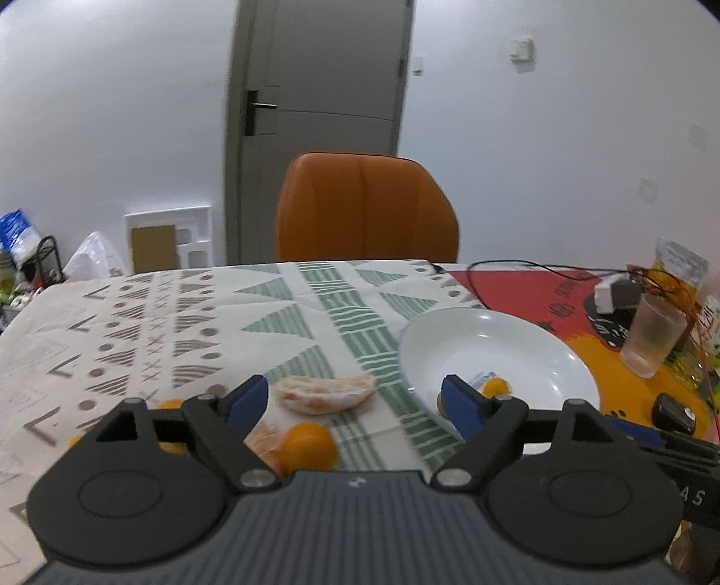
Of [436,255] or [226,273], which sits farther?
[436,255]

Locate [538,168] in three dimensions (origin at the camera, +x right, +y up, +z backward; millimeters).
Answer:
(563, 410, -866)

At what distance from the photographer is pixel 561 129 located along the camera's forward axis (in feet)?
2.436

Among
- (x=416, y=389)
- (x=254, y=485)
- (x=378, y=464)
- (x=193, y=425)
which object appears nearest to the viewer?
(x=254, y=485)

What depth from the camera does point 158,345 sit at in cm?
30.6

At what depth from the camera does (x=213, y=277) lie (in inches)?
17.91

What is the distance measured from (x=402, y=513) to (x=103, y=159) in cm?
183.7

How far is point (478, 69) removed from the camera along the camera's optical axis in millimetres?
1005

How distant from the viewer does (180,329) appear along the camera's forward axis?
0.336 m

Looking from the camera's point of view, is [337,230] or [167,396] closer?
[167,396]

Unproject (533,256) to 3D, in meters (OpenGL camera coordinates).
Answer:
(0.559, 0.139, -0.948)

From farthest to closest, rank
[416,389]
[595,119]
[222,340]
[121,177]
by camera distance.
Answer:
[121,177] > [595,119] > [222,340] > [416,389]

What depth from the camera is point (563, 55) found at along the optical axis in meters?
0.639

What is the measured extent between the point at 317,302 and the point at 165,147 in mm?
1433

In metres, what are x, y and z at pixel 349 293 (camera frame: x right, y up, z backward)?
(-0.010, 0.010, -0.448)

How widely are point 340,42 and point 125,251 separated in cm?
153.5

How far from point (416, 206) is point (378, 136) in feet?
3.303

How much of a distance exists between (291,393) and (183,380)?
0.103 meters

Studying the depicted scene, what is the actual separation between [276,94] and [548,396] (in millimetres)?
1630

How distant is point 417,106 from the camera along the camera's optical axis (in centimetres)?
145.6

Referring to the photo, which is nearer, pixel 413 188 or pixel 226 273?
pixel 226 273

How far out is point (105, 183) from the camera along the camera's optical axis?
124.0 centimetres

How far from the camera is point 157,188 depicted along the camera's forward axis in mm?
1367
